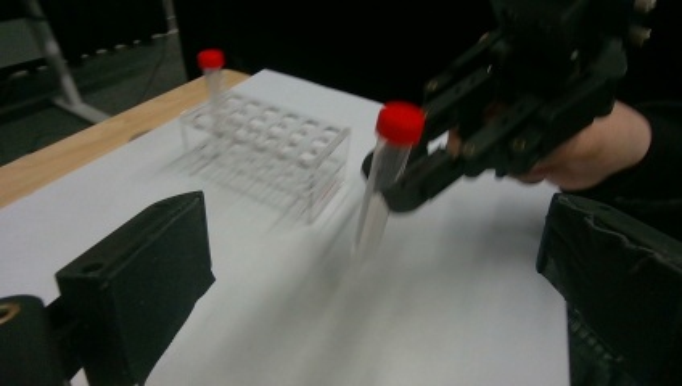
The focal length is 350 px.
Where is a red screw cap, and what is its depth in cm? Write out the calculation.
Pixel: (401, 119)
Endpoints: (377, 123), (423, 123)
Size in the image = 423 - 377 = 46 px
Physical size ~ 2.1 cm
Distance = focal length * physical size / size in the image = 350 * 2.1 / 46 = 16.0 cm
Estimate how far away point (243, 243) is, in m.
0.325
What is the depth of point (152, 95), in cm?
175.4
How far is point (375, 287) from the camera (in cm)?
30.3
